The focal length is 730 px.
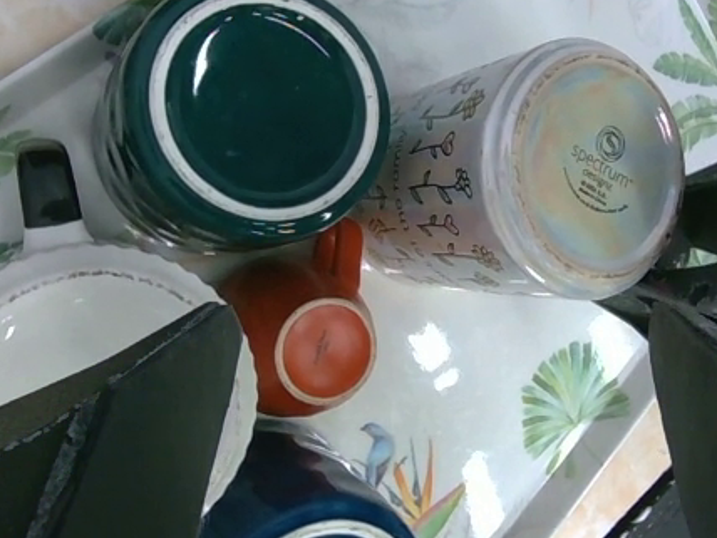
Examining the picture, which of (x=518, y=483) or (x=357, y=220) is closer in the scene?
(x=357, y=220)

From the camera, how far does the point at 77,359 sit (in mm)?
190

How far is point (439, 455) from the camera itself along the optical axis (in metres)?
0.34

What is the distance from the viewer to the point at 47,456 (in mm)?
84

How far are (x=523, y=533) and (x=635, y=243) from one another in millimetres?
191

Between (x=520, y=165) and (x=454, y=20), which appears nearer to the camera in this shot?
(x=520, y=165)

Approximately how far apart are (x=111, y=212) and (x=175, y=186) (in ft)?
0.27

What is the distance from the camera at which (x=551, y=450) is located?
1.223ft

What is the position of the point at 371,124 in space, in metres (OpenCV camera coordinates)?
(0.004, -0.046, 0.228)

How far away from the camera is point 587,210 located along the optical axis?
0.23m

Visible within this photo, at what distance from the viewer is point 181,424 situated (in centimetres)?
12.4

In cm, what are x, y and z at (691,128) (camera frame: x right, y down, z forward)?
(19.9, -8.4, 40.9)

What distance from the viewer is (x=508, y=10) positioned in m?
0.35

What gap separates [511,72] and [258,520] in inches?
6.22

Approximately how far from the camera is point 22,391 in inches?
7.32

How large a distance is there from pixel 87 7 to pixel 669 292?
0.24 m

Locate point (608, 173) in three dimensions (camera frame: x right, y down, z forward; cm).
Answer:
(8.3, -3.1, 23.0)

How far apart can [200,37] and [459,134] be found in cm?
8.3

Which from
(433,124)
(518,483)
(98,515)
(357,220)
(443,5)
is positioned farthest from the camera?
(518,483)

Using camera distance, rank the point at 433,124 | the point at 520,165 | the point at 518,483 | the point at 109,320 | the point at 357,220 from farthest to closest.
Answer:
the point at 518,483
the point at 357,220
the point at 433,124
the point at 520,165
the point at 109,320

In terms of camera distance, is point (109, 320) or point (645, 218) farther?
point (645, 218)

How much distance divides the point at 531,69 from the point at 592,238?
0.06 meters

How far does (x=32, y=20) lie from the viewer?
0.27 m
